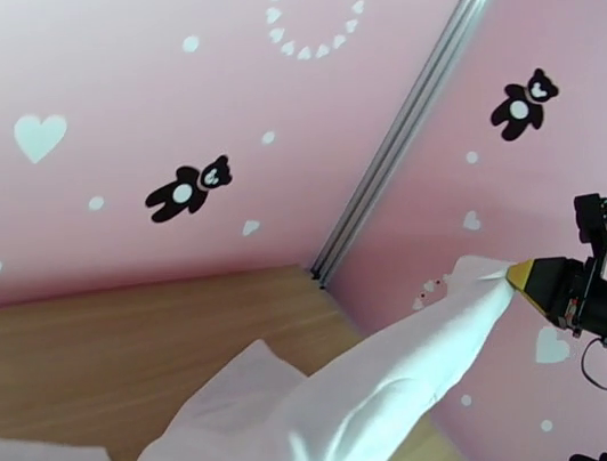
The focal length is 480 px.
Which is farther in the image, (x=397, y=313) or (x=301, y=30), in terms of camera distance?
(x=397, y=313)

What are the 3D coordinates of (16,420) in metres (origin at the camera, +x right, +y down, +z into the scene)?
(-0.348, 0.223, 0.470)

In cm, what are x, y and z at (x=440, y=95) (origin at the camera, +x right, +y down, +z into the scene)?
(26.1, -25.9, 85.8)

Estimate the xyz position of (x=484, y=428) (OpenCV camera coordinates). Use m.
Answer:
(0.350, 0.363, 0.805)

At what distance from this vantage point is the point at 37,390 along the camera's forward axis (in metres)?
0.518

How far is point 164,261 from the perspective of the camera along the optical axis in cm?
77.9

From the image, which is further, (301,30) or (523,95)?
(523,95)

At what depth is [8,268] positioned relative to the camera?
0.580 metres

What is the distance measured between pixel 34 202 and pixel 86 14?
0.255m

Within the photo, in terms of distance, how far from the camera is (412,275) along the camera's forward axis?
93.0 cm

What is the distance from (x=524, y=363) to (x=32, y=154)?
0.829 m

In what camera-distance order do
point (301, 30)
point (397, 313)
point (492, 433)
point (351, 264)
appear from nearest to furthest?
point (301, 30)
point (492, 433)
point (397, 313)
point (351, 264)

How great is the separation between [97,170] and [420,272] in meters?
0.615

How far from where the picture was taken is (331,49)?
70.6 cm

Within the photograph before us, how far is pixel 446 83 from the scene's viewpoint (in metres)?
0.848

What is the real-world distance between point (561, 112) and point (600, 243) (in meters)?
0.361

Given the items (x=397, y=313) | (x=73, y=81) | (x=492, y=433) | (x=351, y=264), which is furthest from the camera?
(x=351, y=264)

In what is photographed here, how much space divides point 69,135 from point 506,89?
69.8 cm

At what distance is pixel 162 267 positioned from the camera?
785mm

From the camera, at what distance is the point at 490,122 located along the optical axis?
794mm

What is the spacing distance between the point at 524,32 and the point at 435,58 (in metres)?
0.186

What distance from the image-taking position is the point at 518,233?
2.530 ft

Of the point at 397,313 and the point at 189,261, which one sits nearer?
the point at 189,261
